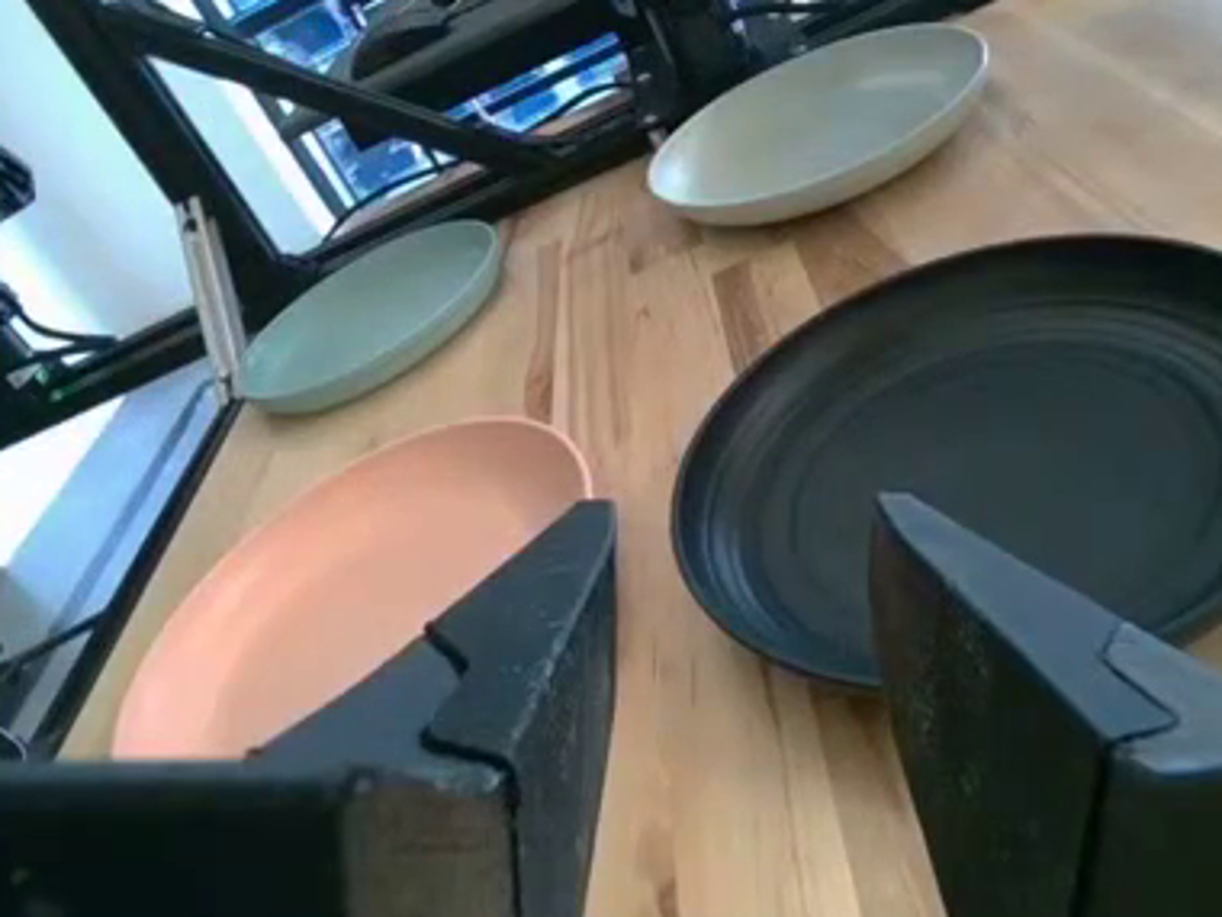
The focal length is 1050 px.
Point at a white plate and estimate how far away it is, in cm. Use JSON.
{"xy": [808, 136], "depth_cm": 61.6}
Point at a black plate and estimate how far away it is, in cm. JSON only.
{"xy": [1088, 387], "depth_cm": 33.8}
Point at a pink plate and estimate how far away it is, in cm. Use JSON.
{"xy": [329, 587], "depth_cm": 44.8}
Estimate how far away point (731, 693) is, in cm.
30.6
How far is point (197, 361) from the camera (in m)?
0.808
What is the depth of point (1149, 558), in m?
0.277
